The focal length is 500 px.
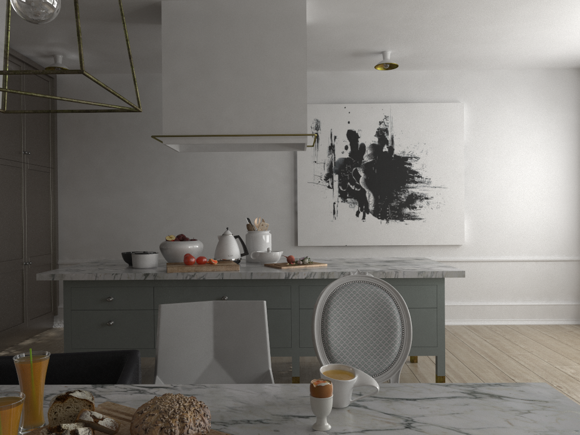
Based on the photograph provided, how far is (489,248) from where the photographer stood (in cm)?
469

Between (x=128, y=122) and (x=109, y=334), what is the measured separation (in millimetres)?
2472

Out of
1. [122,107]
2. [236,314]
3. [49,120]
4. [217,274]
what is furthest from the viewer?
[49,120]

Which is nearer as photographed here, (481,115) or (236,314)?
(236,314)

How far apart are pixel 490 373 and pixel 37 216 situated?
384 centimetres

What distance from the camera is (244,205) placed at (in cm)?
471

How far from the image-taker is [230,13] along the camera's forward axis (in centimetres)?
312

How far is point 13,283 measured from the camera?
13.2ft

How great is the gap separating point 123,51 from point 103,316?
2.28 meters

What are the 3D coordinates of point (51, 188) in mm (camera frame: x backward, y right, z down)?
(-4656, -2208, -265)

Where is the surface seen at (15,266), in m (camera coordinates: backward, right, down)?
(-4.04, -2.21, 0.39)

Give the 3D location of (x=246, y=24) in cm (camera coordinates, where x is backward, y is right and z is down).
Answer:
(-312, -27, -120)

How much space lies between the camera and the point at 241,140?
3.12m

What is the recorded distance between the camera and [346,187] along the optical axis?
466cm

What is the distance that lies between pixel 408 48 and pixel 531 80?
143 cm

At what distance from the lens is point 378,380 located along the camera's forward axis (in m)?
1.76

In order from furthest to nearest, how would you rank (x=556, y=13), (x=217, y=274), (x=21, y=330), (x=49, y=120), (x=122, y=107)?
1. (x=49, y=120)
2. (x=21, y=330)
3. (x=556, y=13)
4. (x=217, y=274)
5. (x=122, y=107)

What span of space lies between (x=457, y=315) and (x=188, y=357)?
11.7 ft

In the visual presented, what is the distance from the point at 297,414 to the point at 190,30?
2.63m

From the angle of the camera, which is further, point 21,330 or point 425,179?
point 425,179

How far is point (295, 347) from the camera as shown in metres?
2.85

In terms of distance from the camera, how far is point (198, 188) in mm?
4716

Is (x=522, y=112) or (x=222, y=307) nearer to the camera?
(x=222, y=307)
